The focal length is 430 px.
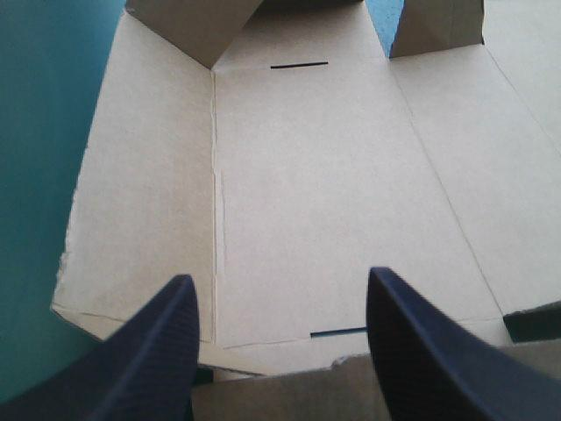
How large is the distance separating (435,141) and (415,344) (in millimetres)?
316

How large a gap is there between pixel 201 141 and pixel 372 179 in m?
0.148

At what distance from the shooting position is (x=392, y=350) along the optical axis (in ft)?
0.322

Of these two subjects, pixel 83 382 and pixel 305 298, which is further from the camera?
pixel 305 298

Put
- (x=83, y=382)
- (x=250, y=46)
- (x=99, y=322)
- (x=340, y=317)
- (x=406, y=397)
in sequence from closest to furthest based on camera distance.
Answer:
(x=83, y=382) < (x=406, y=397) < (x=99, y=322) < (x=340, y=317) < (x=250, y=46)

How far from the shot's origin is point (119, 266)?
0.245m

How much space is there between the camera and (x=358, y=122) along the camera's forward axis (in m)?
0.391

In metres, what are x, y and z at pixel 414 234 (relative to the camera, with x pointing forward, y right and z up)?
(0.315, 0.099, -0.033)

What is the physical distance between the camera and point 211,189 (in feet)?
1.150

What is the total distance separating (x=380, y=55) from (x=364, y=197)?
191mm

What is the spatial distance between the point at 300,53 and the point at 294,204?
0.655 ft

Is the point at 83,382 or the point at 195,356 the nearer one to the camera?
the point at 83,382

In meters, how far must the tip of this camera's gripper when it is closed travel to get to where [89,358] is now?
0.054

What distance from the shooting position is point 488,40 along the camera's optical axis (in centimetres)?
46.1

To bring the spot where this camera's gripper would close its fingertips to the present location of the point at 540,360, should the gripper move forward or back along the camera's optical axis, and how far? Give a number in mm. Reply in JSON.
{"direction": "forward", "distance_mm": 60}

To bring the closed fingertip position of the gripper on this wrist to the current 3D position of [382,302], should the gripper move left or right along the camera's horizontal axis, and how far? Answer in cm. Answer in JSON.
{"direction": "right", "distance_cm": 2.3}

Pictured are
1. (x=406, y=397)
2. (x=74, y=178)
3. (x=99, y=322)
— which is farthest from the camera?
(x=74, y=178)

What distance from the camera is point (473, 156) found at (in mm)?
360

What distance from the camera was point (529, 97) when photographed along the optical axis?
15.89 inches

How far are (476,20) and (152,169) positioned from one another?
342mm

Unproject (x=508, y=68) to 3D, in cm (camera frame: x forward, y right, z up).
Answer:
(43.0, 22.7, 11.8)

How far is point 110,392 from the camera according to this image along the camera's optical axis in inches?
2.62

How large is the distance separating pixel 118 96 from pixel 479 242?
282 millimetres

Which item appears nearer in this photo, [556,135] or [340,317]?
[340,317]

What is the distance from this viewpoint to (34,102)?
424 mm

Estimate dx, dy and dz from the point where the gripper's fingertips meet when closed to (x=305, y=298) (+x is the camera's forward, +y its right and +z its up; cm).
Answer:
(16.7, 1.7, -4.1)

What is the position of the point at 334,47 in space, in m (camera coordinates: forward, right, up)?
(0.466, 0.061, 0.151)
